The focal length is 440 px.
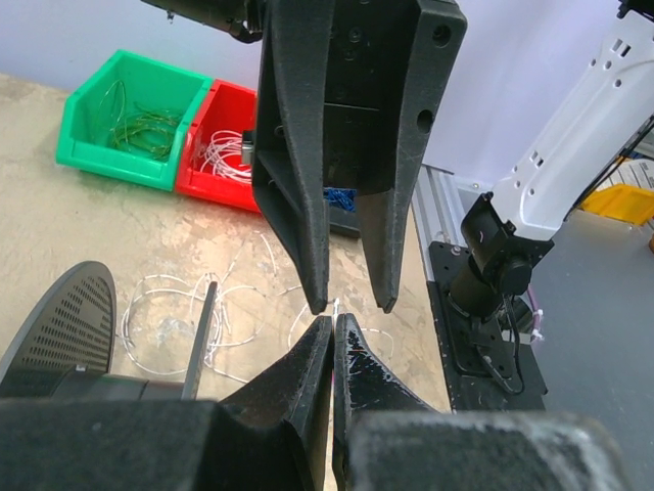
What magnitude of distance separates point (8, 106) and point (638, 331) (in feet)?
2.917

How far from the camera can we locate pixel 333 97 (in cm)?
18.7

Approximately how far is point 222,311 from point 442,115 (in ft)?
1.513

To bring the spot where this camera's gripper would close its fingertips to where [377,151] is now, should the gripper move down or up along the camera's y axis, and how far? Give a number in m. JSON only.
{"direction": "up", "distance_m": 0.068}

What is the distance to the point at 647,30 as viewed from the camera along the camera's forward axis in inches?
11.72

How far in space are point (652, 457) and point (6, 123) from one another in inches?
32.61

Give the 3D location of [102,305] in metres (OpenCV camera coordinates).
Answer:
(-0.132, 0.035, 0.269)

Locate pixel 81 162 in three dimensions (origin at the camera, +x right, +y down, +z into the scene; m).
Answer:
(-0.259, -0.088, 0.484)

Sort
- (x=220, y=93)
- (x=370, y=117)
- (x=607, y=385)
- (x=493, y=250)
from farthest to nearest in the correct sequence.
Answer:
1. (x=220, y=93)
2. (x=607, y=385)
3. (x=493, y=250)
4. (x=370, y=117)

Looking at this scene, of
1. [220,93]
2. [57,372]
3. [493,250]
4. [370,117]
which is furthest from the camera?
[220,93]

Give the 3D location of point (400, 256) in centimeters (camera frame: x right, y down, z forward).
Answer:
(3.1, 0.4, 18.1)

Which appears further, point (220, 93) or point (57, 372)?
point (220, 93)

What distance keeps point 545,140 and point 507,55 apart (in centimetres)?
29.2

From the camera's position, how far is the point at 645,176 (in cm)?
81.7

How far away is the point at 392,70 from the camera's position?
17.9 centimetres

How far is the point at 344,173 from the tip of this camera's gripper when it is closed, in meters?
0.091

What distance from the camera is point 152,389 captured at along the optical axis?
0.235m

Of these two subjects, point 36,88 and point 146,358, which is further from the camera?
point 36,88

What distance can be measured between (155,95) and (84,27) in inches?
4.96

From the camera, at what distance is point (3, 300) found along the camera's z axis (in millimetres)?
390

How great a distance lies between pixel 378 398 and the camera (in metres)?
0.078

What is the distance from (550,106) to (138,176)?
59.2 cm

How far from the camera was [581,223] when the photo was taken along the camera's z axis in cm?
77.3

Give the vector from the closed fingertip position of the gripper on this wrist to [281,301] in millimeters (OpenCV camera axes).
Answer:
(-50, 33, 321)

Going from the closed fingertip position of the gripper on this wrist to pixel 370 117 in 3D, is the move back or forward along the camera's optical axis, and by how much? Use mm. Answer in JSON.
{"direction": "forward", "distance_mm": 47}

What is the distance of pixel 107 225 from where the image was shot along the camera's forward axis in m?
0.477

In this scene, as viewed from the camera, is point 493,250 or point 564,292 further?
point 564,292
